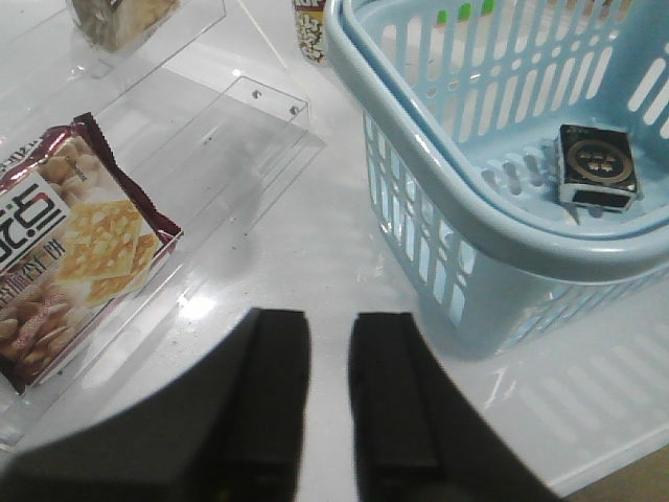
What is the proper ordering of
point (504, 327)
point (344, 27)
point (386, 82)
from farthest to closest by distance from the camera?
point (504, 327)
point (344, 27)
point (386, 82)

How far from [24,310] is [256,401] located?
29.1 centimetres

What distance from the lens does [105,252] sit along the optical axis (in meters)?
0.35

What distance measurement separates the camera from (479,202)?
0.661 ft

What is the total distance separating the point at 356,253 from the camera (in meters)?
0.41

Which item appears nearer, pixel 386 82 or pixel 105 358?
pixel 386 82

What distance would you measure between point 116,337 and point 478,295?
0.836ft

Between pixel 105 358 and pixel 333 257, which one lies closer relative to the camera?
pixel 105 358

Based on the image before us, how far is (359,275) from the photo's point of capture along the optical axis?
398mm

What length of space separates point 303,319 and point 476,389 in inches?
10.56

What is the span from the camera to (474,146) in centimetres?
45.0

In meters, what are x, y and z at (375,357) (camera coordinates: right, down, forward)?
(0.007, 0.024, 0.094)

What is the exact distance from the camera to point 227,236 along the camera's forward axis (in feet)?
1.39

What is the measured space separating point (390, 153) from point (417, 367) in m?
0.23

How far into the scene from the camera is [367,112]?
25.7cm

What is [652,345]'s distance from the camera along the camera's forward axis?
14.16 inches

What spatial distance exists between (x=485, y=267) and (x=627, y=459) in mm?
172

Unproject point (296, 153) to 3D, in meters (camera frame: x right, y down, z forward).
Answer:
(-0.036, -0.070, 0.478)

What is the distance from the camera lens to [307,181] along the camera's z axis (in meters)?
0.46

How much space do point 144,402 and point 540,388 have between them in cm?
32.4

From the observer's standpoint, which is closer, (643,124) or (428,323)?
(428,323)

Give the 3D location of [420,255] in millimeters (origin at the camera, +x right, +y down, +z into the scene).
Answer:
(57, 19, 344)

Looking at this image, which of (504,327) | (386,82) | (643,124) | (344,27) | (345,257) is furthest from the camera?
(643,124)
